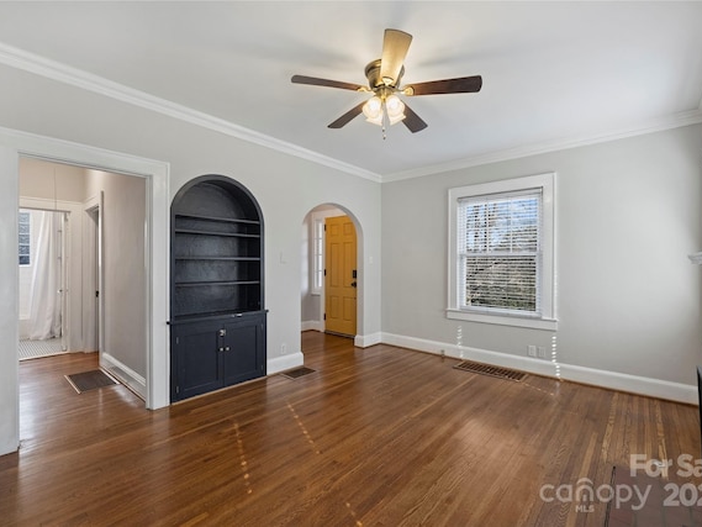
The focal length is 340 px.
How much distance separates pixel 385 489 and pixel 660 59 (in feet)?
11.3

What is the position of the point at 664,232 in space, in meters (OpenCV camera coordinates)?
(3.11, -0.31, 3.22)

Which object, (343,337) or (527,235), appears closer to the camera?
(527,235)

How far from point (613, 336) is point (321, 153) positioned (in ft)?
13.2

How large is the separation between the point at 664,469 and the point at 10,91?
5155 millimetres

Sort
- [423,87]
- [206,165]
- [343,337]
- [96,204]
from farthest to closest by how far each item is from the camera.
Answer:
[343,337] > [96,204] > [206,165] > [423,87]

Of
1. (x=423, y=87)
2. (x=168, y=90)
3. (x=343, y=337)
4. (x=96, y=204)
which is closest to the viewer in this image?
(x=423, y=87)

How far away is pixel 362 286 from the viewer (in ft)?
17.5

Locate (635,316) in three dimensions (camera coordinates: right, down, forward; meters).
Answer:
(2.96, 0.55, 3.38)

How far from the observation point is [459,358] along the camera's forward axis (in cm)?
463

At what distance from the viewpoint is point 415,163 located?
4863 millimetres

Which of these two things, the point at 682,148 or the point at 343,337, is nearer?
the point at 682,148

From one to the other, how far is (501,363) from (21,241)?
8.12 meters

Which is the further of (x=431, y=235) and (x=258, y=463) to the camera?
(x=431, y=235)

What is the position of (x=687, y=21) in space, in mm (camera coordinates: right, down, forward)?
(2010, -1442, 1931)

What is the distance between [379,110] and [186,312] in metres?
2.80

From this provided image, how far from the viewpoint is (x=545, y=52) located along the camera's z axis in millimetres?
2257

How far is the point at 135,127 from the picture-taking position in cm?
301

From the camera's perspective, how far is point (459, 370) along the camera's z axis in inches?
163

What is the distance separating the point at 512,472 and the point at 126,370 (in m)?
4.00

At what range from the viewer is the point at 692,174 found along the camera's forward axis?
10.1 ft

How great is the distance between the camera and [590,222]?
3.64 m

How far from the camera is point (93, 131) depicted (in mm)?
2797
